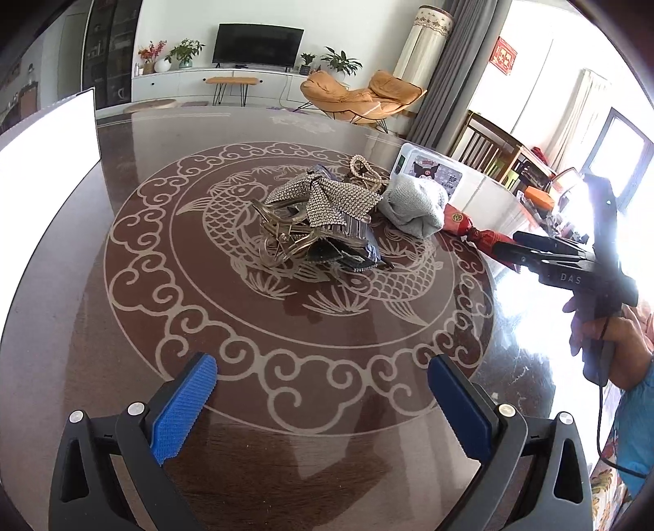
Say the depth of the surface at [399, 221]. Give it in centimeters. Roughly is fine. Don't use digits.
twenty-two centimetres
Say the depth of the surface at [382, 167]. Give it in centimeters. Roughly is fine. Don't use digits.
thirty-three centimetres
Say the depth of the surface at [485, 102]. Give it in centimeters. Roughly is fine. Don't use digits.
one hundred fifty-nine centimetres
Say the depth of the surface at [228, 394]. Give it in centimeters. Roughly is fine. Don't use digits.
eleven centimetres
